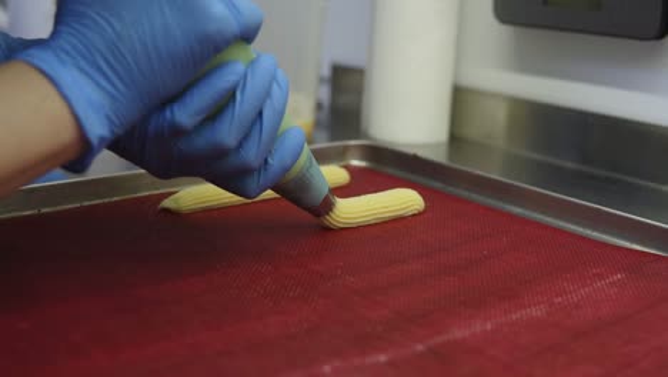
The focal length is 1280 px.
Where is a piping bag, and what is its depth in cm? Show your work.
Location: (306, 166)
Endpoints: (227, 47), (324, 216)
Size in the image = √((324 − 227)² + (216 − 47)²) = 195 px
Actual size ≈ 12.9 cm
Depth = focal length × actual size / size in the image = 1280 × 12.9 / 195 = 84.7 cm
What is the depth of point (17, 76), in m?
0.70
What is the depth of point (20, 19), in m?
1.06
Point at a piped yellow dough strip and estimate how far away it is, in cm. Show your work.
Location: (229, 199)
Endpoints: (160, 206), (348, 176)
Size in the image = √((348 − 160)² + (206 − 176)²) = 190 px
Actual size ≈ 13.8 cm
Depth = focal length × actual size / size in the image = 1280 × 13.8 / 190 = 93.0 cm
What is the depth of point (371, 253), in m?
0.85
